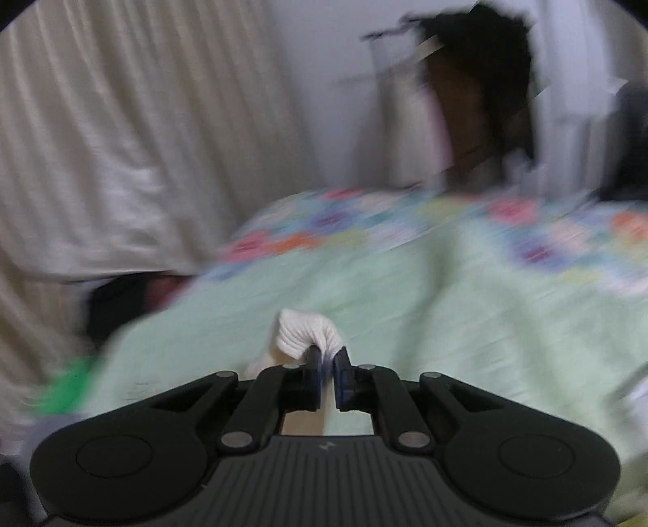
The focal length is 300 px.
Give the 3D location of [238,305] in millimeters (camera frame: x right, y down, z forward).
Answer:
(-190, 55, 657)

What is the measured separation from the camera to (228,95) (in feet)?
3.804

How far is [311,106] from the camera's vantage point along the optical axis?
149.1 centimetres

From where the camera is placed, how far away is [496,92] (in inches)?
28.80

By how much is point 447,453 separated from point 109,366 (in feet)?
2.370

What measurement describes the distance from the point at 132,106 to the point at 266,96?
29.62 inches

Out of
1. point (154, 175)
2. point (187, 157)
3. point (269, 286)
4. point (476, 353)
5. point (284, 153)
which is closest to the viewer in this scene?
point (476, 353)

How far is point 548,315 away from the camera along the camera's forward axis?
1.455ft

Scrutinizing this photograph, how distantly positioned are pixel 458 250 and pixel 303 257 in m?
0.382

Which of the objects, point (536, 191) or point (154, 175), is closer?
point (154, 175)

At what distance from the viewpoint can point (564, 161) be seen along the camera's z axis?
939mm

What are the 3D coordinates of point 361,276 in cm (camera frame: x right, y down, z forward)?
(7.5, -0.9, 61.7)

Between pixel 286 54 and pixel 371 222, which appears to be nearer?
pixel 371 222

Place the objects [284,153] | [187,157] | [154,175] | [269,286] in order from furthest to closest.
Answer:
1. [284,153]
2. [187,157]
3. [154,175]
4. [269,286]

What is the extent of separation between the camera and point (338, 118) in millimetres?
1474

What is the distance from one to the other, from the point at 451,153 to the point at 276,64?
1.045 meters

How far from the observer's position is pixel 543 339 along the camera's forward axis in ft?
1.288

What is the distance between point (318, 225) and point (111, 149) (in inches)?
28.74

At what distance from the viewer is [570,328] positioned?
16.09 inches

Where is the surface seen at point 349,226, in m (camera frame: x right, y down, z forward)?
(0.072, -0.152, 0.846)

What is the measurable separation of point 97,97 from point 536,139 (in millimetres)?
1469

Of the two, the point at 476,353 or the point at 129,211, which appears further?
the point at 129,211

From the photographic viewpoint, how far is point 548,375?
35.7 centimetres
